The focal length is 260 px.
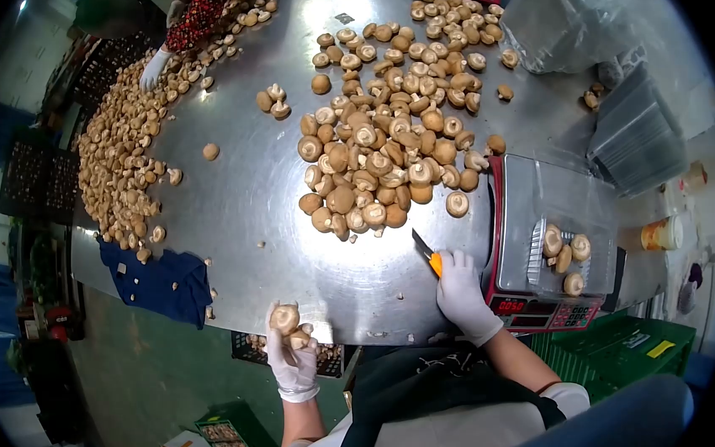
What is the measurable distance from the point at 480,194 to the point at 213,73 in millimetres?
800

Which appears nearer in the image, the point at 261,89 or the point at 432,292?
the point at 432,292

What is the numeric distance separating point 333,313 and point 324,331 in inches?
1.59

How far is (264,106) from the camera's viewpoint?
0.521 metres

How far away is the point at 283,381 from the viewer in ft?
1.012

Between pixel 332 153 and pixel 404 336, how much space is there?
36.6 cm

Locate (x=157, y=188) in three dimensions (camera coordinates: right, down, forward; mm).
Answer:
(-576, -105, 579)

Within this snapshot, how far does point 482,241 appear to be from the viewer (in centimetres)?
45.1

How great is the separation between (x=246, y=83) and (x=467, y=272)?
0.679m

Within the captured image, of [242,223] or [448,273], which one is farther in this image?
[242,223]

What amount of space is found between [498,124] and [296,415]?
0.663 meters

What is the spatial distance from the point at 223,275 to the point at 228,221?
0.122 metres

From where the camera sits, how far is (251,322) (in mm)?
496

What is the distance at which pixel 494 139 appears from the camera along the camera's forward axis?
0.444m

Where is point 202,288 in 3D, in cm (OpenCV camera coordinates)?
(-35.7, 15.1, 50.8)

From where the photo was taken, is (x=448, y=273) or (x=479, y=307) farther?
(x=448, y=273)

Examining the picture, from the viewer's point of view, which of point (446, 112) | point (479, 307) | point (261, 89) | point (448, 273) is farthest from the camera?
point (261, 89)

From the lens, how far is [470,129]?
1.581 feet

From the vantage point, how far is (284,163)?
1.741ft

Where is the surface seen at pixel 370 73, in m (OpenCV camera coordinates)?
(0.035, -0.351, 0.533)

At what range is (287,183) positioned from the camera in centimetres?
52.4

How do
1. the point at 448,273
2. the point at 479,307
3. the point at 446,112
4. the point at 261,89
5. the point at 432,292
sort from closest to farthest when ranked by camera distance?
the point at 479,307, the point at 448,273, the point at 432,292, the point at 446,112, the point at 261,89

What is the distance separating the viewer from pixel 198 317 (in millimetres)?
509
